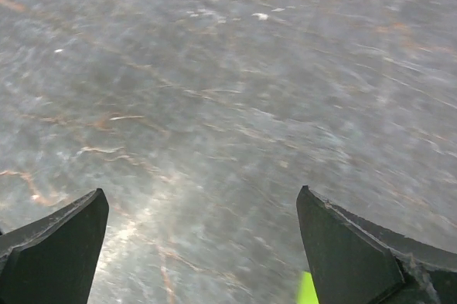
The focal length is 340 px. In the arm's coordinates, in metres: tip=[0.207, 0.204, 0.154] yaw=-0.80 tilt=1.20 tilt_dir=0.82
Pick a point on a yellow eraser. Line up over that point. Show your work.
Yellow eraser: at (306, 296)
Spot straight below the gripper: (224, 230)
Error right in the picture ~ 0.061 m
Error up in the picture ~ -0.051 m
Picture right, in the arm's axes = (cos(yaw), sin(yaw)) = (cos(-0.80), sin(-0.80)) = (0.697, -0.717)
Picture up, in the arm's axes = (-sin(yaw), cos(yaw)) = (0.717, 0.697)
Move = error right * picture right + error up * picture up = 0.061 * (0.697, -0.717) + (-0.051) * (0.717, 0.697) = (0.006, -0.079) m
Goal = tip + move = (0.207, 0.204) + (0.006, -0.079) = (0.213, 0.125) m
Distance to move = sqrt(0.006**2 + (-0.079)**2) = 0.079 m
Already lined up (within 0.02 m)? 0.079 >= 0.02, so no
